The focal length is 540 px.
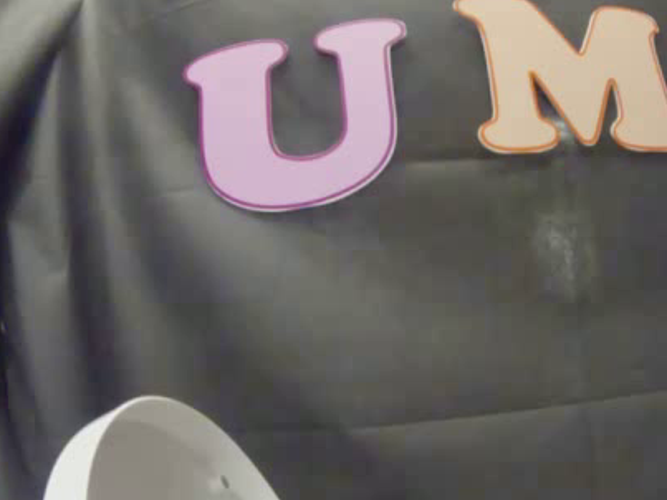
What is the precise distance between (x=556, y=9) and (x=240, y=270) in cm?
65.1

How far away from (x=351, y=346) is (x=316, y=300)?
0.254ft

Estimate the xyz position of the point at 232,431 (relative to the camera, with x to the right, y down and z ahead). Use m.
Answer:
(-0.134, 0.247, 0.631)

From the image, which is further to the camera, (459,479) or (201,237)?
(201,237)

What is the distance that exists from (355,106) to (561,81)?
291 mm

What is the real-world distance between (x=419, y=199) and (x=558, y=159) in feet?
0.66

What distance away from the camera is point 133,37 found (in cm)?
75.1

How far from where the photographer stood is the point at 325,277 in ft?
2.19

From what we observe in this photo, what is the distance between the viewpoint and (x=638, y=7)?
2.434ft

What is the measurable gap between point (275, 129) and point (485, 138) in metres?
0.28

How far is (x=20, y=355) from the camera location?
58.3 cm

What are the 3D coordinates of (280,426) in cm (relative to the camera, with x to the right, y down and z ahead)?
(-7.2, 24.1, 63.0)

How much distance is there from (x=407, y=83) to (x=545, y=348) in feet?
1.46

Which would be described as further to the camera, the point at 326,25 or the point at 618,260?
the point at 326,25

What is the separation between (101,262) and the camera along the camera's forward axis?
0.68m

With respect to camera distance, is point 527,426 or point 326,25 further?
point 326,25

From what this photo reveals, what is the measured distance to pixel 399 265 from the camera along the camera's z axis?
664 millimetres

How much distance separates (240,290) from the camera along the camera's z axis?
671 mm

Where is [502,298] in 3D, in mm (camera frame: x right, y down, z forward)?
(209, 67, 649)

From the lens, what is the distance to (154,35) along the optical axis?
29.55 inches

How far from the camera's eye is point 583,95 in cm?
69.3
